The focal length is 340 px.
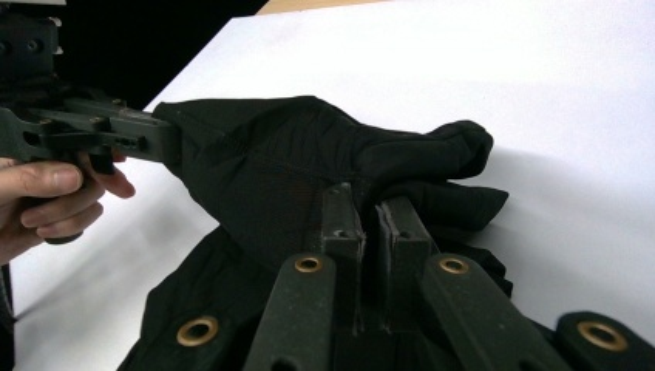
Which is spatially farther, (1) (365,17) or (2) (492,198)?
(1) (365,17)

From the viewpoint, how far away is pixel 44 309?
13.62 inches

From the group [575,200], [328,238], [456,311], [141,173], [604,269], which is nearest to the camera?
[456,311]

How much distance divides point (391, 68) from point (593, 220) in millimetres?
193

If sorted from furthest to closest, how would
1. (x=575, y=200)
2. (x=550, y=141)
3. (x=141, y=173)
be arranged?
(x=141, y=173), (x=550, y=141), (x=575, y=200)

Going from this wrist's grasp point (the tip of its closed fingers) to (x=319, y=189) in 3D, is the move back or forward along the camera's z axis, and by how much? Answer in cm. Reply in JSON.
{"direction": "forward", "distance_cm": 3.0}

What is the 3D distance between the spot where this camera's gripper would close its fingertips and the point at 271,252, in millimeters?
60

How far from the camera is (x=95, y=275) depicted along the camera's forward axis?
333 millimetres

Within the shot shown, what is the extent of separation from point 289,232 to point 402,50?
222 millimetres

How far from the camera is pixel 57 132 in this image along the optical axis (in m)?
0.188

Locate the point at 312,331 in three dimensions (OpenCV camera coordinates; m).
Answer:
(-0.002, 0.022, 0.052)

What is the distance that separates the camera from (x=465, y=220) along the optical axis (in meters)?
0.135

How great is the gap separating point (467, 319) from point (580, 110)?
182 mm

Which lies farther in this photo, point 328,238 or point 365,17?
point 365,17

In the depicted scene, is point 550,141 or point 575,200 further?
point 550,141

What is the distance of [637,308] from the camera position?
0.123 meters

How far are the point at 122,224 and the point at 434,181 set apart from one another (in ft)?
1.182

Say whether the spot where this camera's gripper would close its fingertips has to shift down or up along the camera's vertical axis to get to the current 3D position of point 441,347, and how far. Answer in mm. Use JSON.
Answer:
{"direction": "down", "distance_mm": 21}

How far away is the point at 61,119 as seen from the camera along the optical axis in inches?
7.48

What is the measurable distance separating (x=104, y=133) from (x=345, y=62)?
222 mm

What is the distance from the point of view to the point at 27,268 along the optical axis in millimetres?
435

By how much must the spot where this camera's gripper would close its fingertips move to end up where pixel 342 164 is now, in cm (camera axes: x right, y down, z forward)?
(-0.3, -1.5, 2.6)

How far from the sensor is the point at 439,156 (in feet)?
0.383

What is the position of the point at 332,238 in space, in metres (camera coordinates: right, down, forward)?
(0.001, 0.012, 0.076)

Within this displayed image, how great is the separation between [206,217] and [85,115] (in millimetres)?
121

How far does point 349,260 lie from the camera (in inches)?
3.02

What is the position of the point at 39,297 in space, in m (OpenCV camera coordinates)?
(-0.316, 0.123, 0.367)
